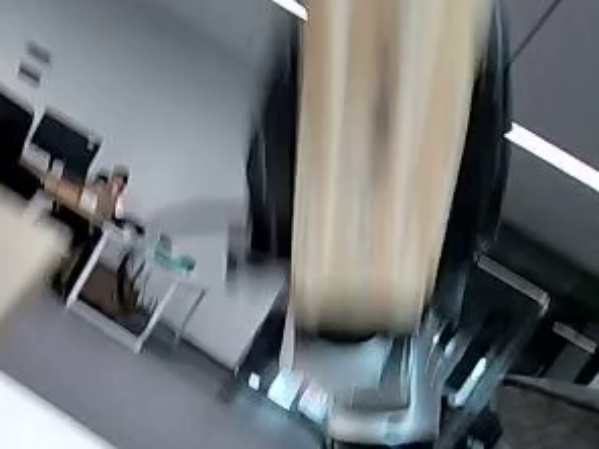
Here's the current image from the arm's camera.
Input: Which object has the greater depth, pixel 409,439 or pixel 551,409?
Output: Pixel 409,439
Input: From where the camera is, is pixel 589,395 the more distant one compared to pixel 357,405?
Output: No
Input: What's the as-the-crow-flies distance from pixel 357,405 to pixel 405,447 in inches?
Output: 1.4 inches
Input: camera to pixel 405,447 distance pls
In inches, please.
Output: 12.2 inches
